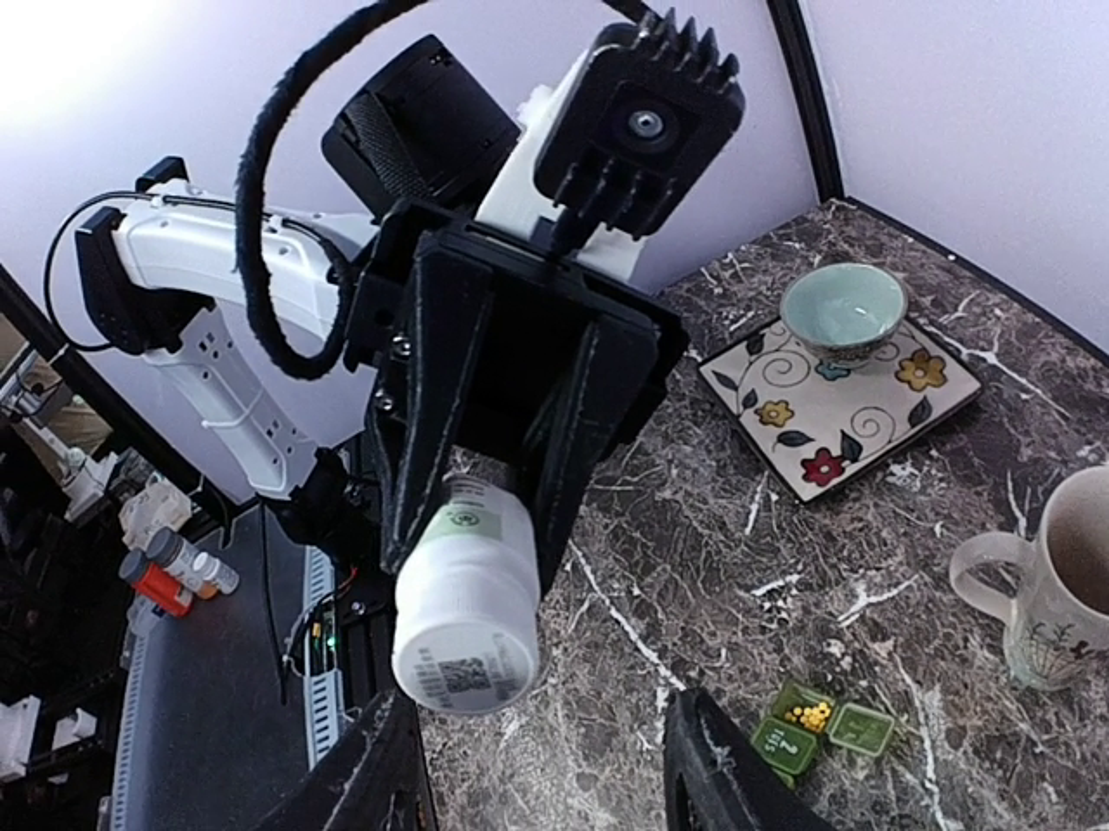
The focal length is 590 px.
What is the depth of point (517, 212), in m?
0.171
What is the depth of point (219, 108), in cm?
52.1
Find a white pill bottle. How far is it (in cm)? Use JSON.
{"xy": [468, 584], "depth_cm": 9.9}
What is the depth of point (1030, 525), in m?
0.336
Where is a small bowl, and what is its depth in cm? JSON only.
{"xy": [844, 310], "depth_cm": 51.1}
